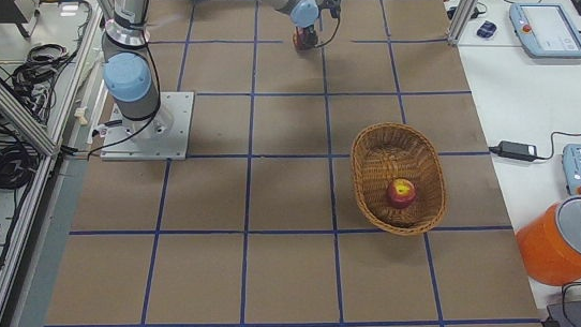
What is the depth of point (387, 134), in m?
1.173
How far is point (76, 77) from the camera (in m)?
2.242
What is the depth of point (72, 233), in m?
1.061
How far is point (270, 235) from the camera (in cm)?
105.8
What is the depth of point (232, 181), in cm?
113.7
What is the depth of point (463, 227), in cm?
106.0
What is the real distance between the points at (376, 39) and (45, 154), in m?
1.656
